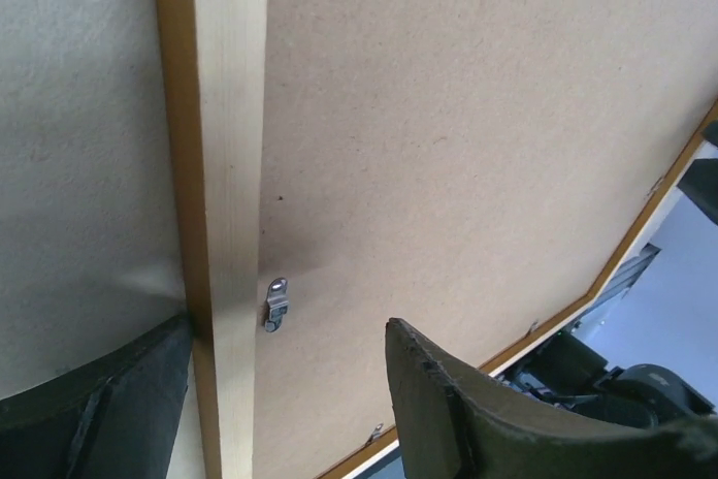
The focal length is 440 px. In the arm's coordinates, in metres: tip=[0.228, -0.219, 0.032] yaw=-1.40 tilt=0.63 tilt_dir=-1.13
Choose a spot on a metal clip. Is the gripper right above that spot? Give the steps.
Metal clip: at (276, 294)
Spot straight below the gripper: (263, 295)
Offset right in the picture ~ 0.005 m
Offset up in the picture ~ -0.002 m
Picture right, in the arm's axes = (cos(yaw), sin(yaw)) = (cos(-1.40), sin(-1.40)) = (0.170, -0.985)
Picture up, in the arm's axes = (-sin(yaw), cos(yaw)) = (0.985, 0.170)
Move = offset right * picture right + offset up * picture up = 0.005 * (0.170, -0.985) + (-0.002) * (0.985, 0.170) = (-0.001, -0.005) m
Goal = tip + move = (0.228, -0.219) + (-0.001, -0.005) = (0.227, -0.224) m
Length of the move = sqrt((-0.001)**2 + (-0.005)**2) = 0.005 m
Lined up (within 0.02 m)? 0.005 < 0.02, so yes
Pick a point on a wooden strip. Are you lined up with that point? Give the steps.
Wooden strip: at (213, 30)
Spot straight below the gripper: (263, 295)
Offset right in the picture ~ -0.013 m
Offset up in the picture ~ 0.091 m
Picture right, in the arm's axes = (cos(yaw), sin(yaw)) = (cos(-1.40), sin(-1.40)) = (0.170, -0.985)
Picture up, in the arm's axes = (-sin(yaw), cos(yaw)) = (0.985, 0.170)
Move = offset right * picture right + offset up * picture up = -0.013 * (0.170, -0.985) + 0.091 * (0.985, 0.170) = (0.087, 0.028) m
Goal = tip + move = (0.228, -0.219) + (0.087, 0.028) = (0.315, -0.191) m
Length of the move = sqrt(0.087**2 + 0.028**2) = 0.091 m
Lined up (within 0.02 m)? 0.091 >= 0.02, so no
